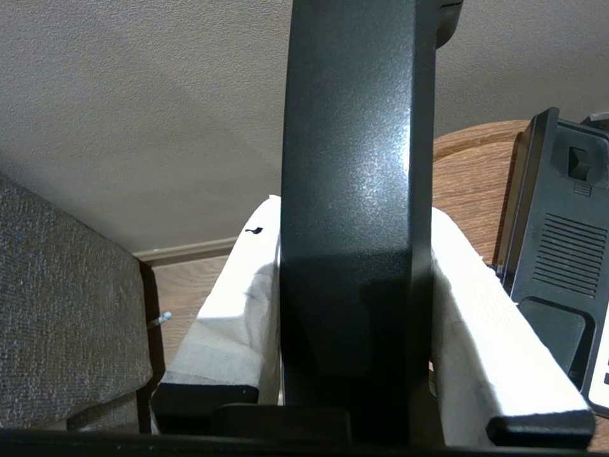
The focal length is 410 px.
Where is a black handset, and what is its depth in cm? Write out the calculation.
Location: (358, 191)
Edge pixels: (282, 209), (429, 222)
Span in pixels = √((429 - 282)² + (222 - 209)²) = 148 px
True span ≈ 3.3 cm
Depth = focal length × true span / span in pixels = 410 × 3.3 / 148 = 9.1 cm
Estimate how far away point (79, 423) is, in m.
0.544
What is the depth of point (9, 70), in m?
0.331
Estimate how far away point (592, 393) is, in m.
0.280
